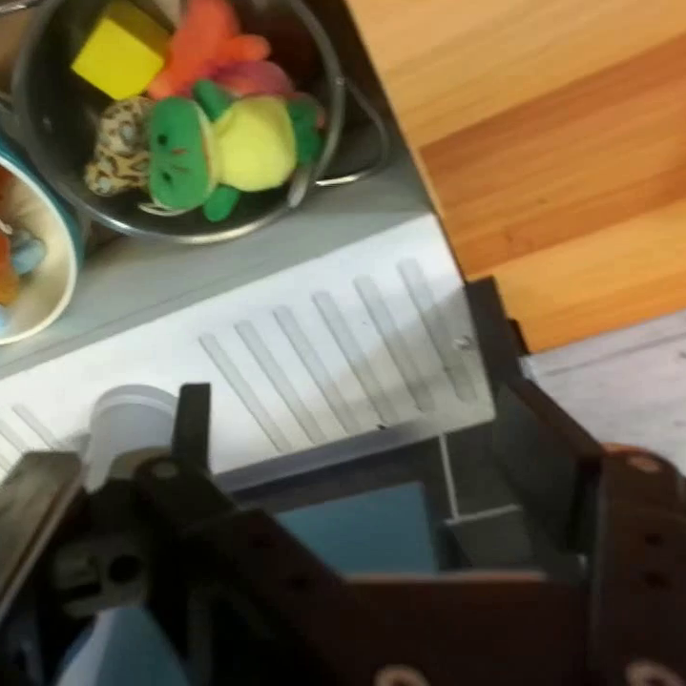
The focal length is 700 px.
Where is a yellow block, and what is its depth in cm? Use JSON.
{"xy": [122, 51], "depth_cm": 29.3}
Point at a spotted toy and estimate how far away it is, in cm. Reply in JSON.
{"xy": [122, 143], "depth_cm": 29.5}
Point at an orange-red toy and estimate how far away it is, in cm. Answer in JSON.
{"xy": [202, 41], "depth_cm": 28.6}
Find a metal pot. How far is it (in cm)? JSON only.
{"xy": [57, 143], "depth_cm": 30.1}
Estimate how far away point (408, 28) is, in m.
0.22
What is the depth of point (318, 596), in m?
0.08
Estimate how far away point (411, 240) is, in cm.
26.8
